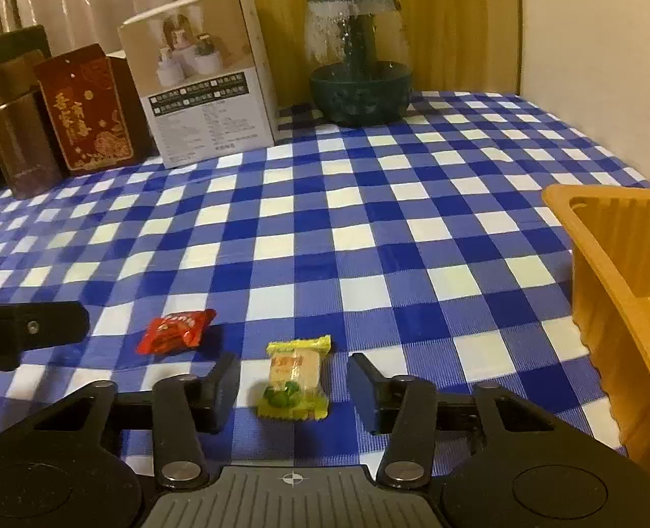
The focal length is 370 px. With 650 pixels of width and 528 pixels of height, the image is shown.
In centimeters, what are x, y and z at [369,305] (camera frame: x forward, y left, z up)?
(21.4, -2.5, -2.4)

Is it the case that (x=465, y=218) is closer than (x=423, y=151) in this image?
Yes

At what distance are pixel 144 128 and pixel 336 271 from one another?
1.233ft

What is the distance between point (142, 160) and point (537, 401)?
1.591ft

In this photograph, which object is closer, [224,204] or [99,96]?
[224,204]

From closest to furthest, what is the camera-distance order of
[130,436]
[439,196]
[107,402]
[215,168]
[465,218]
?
[107,402], [130,436], [465,218], [439,196], [215,168]

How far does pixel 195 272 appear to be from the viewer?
25.2cm

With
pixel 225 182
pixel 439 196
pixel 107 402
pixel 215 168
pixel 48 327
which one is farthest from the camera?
pixel 215 168

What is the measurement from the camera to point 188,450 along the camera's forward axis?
0.060 metres

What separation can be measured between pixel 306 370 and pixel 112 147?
1.325ft

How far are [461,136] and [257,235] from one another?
0.869 ft

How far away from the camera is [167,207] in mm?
333

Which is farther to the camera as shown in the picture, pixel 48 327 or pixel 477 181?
pixel 477 181

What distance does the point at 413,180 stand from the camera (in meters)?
0.322

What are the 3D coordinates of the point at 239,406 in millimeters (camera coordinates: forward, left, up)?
(169, 40, -68)

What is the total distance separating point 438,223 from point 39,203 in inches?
18.31

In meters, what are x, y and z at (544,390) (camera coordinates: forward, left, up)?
(0.156, -0.108, -0.060)

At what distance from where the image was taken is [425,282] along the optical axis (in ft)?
0.737

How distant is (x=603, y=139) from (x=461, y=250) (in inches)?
12.71

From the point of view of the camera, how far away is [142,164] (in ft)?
1.410

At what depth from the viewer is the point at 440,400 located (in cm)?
8.7

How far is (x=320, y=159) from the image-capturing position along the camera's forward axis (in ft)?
1.213

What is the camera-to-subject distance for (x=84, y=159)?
41.5 cm
